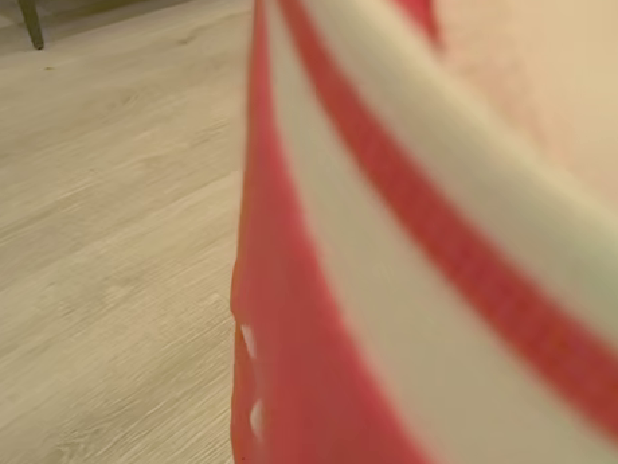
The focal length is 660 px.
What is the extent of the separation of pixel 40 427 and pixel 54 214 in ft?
1.125

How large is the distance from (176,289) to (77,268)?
136mm

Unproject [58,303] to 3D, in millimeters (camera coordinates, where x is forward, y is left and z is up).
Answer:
(847, 286, -79)

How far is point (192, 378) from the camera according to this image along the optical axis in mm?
755

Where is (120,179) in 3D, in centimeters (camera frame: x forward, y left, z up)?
(103.2, 27.2, 7.9)

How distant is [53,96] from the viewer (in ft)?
4.018

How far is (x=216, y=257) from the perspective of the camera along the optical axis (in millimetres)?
898

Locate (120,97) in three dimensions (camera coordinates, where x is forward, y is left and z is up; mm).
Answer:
(1210, 326, 236)

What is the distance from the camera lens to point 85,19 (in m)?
1.476

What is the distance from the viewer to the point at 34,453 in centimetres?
69.9

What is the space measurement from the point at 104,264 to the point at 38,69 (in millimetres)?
584

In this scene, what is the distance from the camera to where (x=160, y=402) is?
0.736m

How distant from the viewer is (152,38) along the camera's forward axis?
139.4 centimetres

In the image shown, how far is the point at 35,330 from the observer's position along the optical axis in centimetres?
81.8

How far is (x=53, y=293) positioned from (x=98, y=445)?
9.00 inches

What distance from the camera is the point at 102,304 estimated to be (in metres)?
0.843
